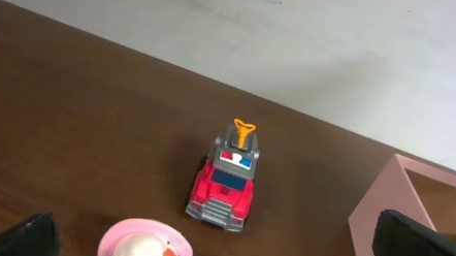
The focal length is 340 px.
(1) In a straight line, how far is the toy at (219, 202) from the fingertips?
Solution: 218 millimeters
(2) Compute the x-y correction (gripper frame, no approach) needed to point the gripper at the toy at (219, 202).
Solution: right by 1 millimeter and down by 139 millimeters
